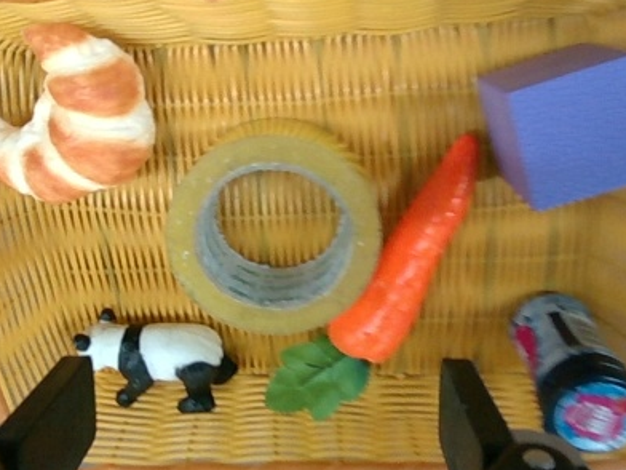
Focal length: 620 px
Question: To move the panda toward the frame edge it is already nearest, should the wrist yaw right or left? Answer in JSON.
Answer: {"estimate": "right"}

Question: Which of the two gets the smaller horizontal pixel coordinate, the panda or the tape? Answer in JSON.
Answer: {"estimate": "the panda"}

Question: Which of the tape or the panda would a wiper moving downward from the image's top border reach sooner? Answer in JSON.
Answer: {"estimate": "the tape"}

